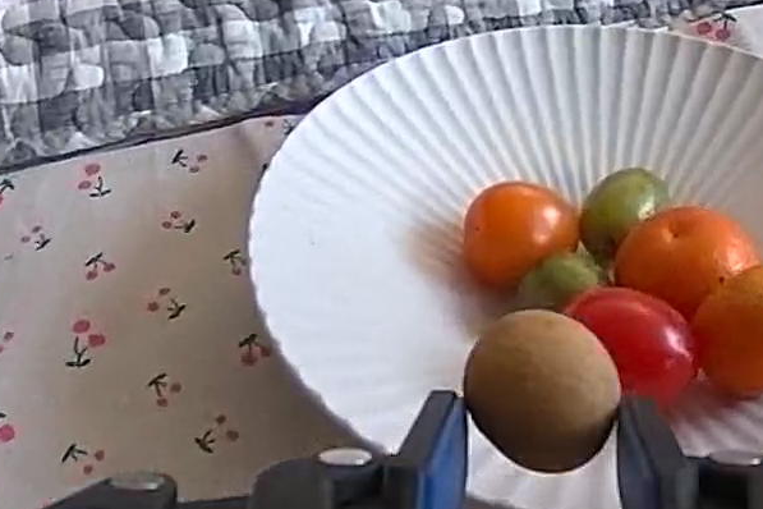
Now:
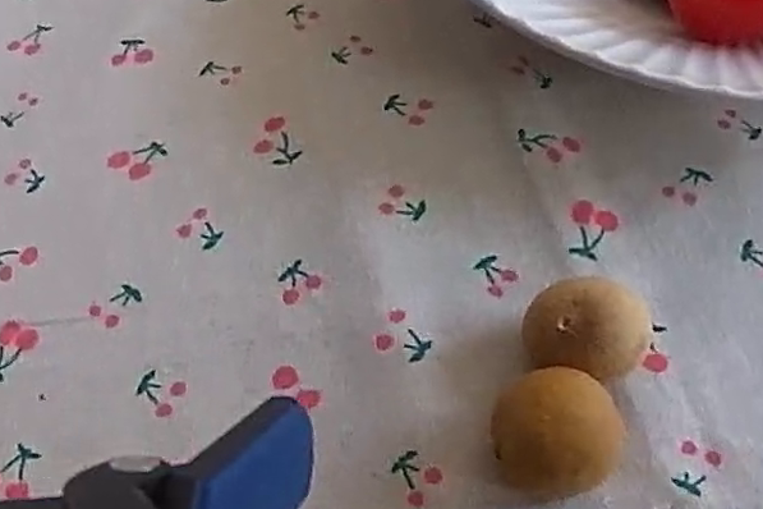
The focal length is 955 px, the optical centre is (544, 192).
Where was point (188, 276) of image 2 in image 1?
out of view
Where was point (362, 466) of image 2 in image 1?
out of view
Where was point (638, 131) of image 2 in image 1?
out of view
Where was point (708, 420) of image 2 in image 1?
out of view
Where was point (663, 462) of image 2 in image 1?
out of view
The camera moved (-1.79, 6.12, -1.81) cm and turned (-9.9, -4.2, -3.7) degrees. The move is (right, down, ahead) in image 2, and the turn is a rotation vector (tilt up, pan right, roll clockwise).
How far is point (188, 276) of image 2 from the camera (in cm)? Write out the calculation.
Match in image 1: out of view, so can't triangulate
Depth ≈ 23.3 cm
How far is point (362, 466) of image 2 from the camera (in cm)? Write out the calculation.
Match in image 1: out of view, so can't triangulate
Depth ≈ 20.1 cm
